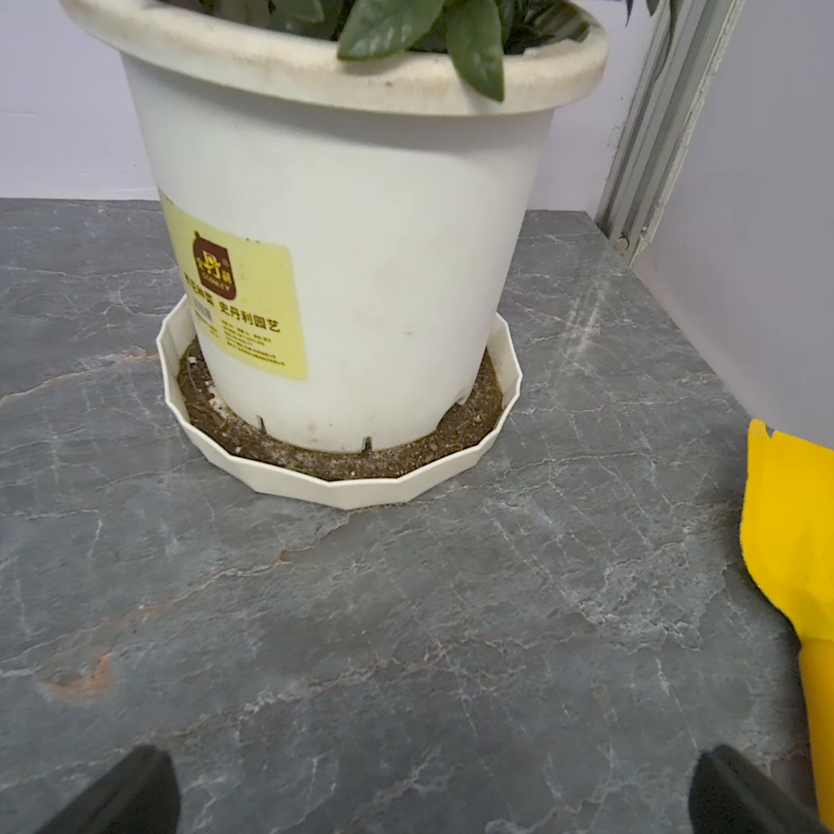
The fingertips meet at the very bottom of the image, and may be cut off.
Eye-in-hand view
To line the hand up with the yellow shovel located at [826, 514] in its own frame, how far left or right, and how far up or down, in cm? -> 17.1 centimetres right and 3.3 centimetres down
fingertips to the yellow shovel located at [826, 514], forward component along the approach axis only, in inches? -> 5.6 inches
